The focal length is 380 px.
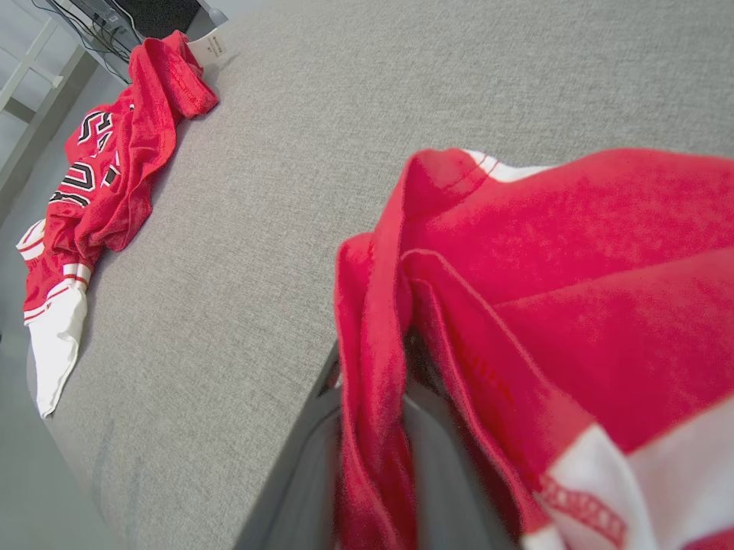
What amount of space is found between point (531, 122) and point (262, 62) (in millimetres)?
256

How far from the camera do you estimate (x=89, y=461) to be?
0.261 metres

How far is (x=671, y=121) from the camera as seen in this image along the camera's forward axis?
0.457 feet

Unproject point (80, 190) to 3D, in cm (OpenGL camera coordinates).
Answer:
(-27.6, 8.1, -36.9)

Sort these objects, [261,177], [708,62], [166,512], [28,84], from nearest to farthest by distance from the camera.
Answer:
[708,62], [166,512], [261,177], [28,84]

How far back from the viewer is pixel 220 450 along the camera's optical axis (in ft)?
0.618

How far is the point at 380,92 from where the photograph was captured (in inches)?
9.08

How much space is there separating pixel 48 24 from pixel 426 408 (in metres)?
2.796

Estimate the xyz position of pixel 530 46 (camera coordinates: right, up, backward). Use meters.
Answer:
(0.080, 0.112, -0.190)

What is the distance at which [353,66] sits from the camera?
258 mm

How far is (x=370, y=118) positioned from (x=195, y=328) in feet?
0.534

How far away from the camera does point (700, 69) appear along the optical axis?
143mm

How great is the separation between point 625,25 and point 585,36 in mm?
16

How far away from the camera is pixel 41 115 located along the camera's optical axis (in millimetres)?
1946

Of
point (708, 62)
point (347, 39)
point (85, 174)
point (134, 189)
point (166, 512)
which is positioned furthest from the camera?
point (85, 174)

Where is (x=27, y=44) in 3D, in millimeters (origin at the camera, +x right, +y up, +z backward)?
(-1698, 1157, -1914)

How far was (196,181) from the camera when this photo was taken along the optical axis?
297 mm

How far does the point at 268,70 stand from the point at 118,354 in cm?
25.0

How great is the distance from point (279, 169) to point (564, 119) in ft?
0.536

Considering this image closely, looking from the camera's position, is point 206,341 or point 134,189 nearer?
point 206,341

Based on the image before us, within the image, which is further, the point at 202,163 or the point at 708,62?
the point at 202,163

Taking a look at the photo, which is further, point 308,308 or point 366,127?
point 366,127

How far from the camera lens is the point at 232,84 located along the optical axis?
0.342 metres
